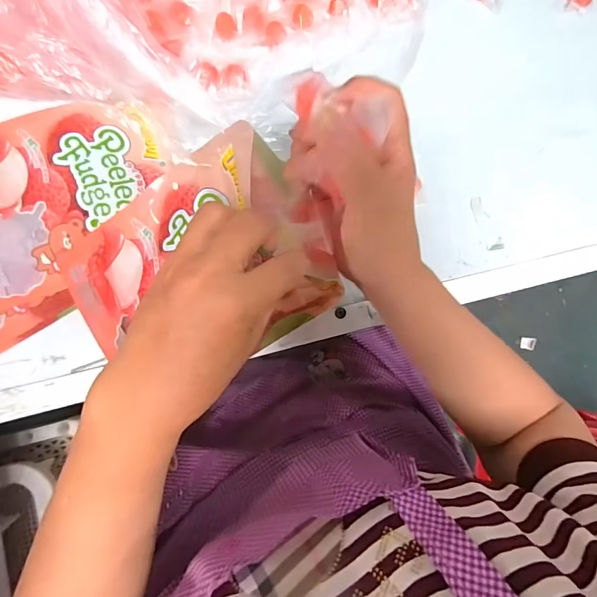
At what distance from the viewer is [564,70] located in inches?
14.75

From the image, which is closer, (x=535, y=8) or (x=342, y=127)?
(x=342, y=127)

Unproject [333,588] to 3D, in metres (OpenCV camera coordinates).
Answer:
(0.019, 0.153, 0.222)

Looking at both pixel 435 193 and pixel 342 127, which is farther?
pixel 435 193

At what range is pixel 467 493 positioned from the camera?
245 mm

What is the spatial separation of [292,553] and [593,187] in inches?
16.74

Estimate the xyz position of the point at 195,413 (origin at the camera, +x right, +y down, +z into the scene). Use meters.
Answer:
(-0.056, 0.062, 0.225)

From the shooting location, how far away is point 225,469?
1.178 ft

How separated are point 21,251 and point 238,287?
10.02 inches

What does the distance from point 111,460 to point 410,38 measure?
431mm

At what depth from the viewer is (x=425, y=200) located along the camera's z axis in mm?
371

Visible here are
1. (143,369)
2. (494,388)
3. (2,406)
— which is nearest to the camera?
(143,369)

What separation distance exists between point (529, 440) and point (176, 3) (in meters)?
0.474

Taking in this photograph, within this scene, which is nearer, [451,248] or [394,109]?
[394,109]

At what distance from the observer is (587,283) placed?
1028 mm

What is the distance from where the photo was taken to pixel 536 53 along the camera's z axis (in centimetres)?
38.1

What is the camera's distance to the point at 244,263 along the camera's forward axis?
211 mm

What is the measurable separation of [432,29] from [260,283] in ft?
1.136

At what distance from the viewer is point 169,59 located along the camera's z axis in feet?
1.040

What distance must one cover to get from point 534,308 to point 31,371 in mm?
1094

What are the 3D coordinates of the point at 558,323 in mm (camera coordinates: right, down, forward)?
(706, 65, 1040)

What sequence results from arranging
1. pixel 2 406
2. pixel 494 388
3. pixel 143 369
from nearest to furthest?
pixel 143 369, pixel 494 388, pixel 2 406

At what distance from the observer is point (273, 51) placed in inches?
14.32
